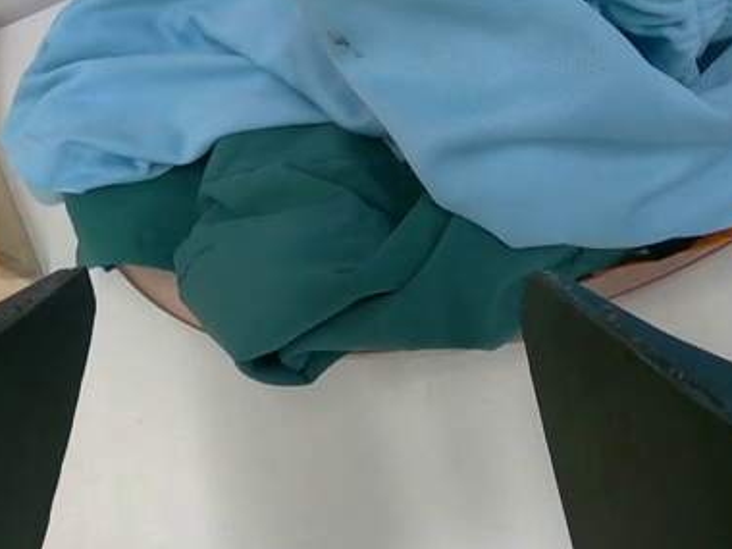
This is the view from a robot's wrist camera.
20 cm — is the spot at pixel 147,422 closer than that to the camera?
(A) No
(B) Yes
A
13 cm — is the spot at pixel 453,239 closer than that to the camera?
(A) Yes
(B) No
B
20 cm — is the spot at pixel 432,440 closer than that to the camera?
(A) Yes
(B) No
B
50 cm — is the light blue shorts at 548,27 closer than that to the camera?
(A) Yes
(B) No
A
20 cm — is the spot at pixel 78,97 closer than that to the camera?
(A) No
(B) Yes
A
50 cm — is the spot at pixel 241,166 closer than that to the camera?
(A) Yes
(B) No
A
